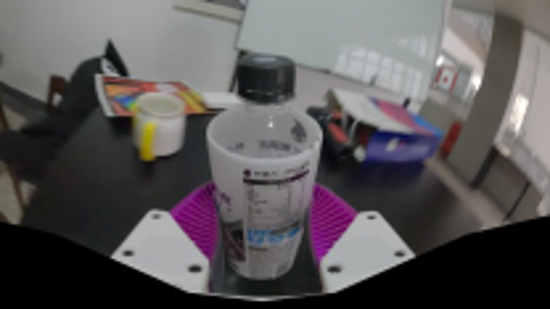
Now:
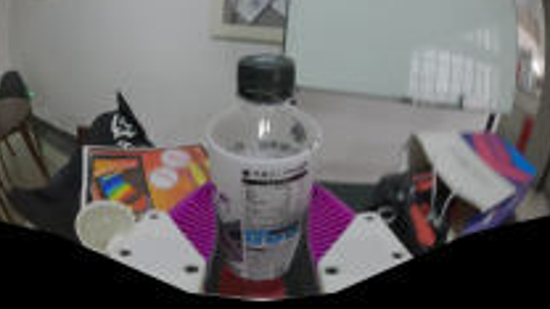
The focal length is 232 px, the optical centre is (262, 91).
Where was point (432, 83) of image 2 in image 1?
[348, 63]
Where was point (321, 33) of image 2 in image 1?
[270, 15]
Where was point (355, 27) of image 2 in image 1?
[295, 15]
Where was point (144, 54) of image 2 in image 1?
[109, 15]
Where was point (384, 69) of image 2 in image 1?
[312, 48]
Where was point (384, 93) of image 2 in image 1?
[310, 65]
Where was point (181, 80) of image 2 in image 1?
[140, 42]
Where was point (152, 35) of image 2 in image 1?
out of view
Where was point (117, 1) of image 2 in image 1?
out of view
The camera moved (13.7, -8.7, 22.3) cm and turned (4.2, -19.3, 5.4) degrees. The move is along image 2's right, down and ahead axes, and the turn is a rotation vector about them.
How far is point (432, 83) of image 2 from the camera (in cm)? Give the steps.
In image 1: (348, 63)
Lens distortion: too large to triangulate
Depth by eye ≈ 61.6 cm
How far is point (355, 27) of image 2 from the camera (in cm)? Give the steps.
In image 1: (295, 15)
Lens distortion: too large to triangulate
Depth by eye ≈ 62.9 cm
